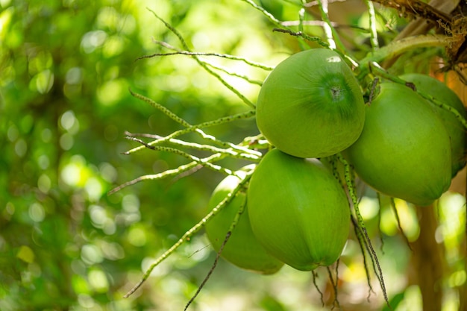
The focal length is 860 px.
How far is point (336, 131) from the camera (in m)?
1.302
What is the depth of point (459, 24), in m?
1.371
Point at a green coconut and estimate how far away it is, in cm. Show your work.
Position in the image: (403, 148)
Opposite edges: (382, 83), (422, 204)
Size in the image = sqrt((422 - 382)^2 + (204 - 83)^2) = 127 px
True size: about 20.0 cm
Distance from the camera = focal length * true size / size in the image = 860 * 20.0 / 127 = 135.4 cm
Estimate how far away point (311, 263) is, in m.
1.351
